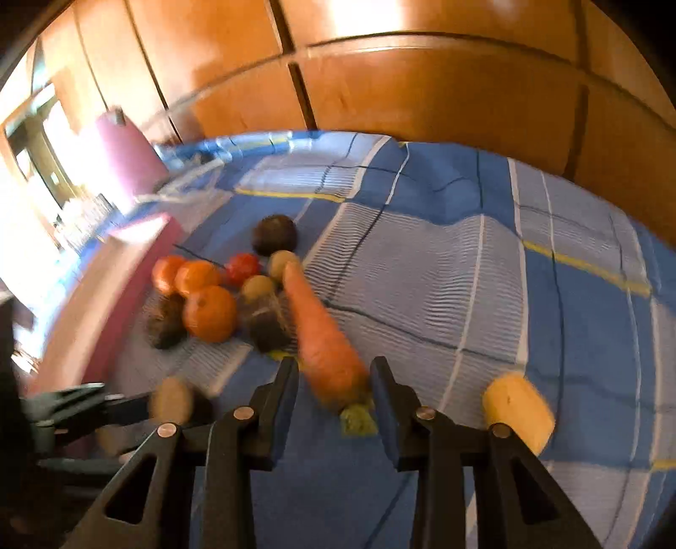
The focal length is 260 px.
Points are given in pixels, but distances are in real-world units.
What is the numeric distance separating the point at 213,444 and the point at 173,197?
44.7cm

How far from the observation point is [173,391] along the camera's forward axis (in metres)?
0.124

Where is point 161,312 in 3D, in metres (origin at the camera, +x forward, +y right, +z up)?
(0.171, -0.135, -0.014)

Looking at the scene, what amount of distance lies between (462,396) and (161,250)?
1.029 ft

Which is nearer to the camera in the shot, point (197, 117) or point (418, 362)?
point (418, 362)

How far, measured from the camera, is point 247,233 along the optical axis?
247mm

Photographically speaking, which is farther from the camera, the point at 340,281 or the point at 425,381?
the point at 340,281

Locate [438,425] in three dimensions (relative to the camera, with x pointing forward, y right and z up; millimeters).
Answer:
(69, 33, -41)

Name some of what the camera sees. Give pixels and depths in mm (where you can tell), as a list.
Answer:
- pink kettle (127, 156)
- carrot (323, 338): 139 mm

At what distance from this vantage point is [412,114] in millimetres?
269

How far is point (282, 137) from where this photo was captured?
37.2cm

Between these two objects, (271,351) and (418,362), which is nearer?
(418,362)

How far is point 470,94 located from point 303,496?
40.4 centimetres

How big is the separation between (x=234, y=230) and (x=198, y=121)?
386 mm

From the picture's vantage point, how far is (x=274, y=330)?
0.491 ft

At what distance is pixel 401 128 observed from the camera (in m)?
0.293

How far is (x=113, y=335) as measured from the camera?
18.3cm

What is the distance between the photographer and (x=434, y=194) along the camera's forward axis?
219 mm
